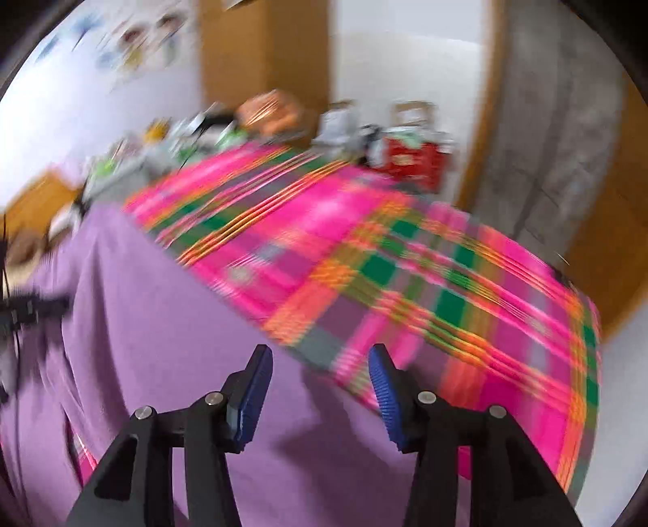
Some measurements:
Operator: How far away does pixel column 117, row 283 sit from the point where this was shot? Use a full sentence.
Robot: The range from the camera to pixel column 117, row 283 is 0.196 m.
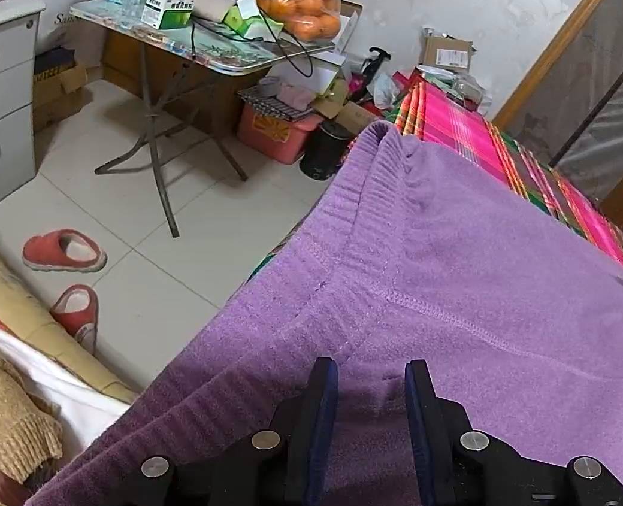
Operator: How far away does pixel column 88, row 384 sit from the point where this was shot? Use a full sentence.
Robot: The range from the camera to pixel column 88, row 384 is 0.349 m.
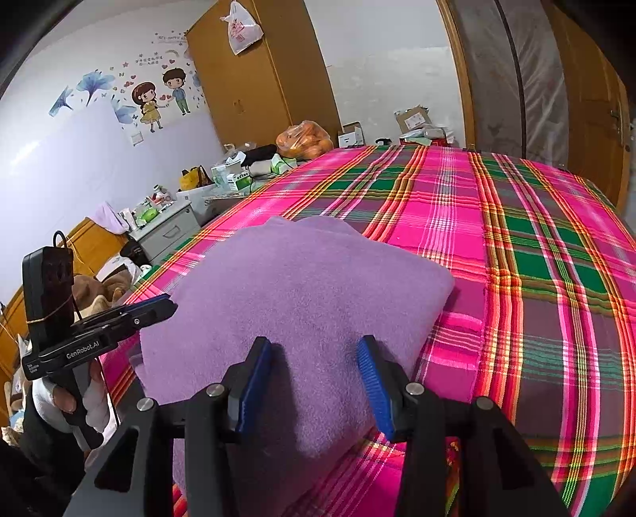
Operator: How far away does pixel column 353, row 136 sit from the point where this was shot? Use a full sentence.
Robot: The range from the camera to pixel column 353, row 136 is 1.506 m.
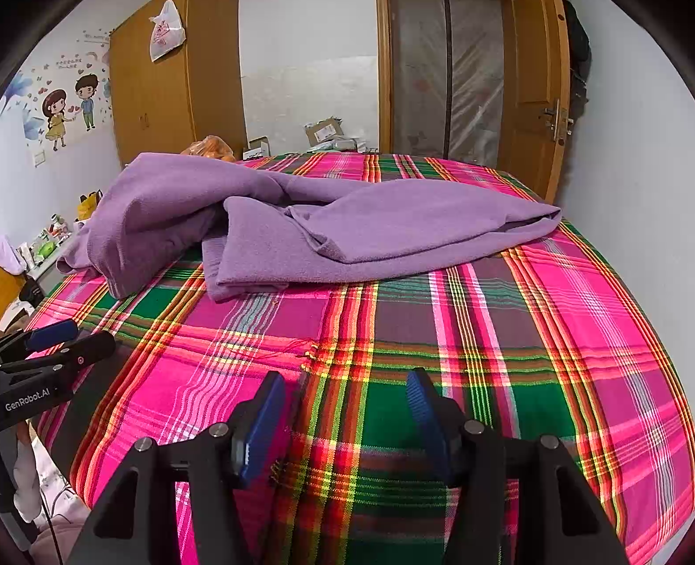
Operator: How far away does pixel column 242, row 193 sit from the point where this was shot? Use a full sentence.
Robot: The range from the camera to pixel column 242, row 193 is 0.243 m.
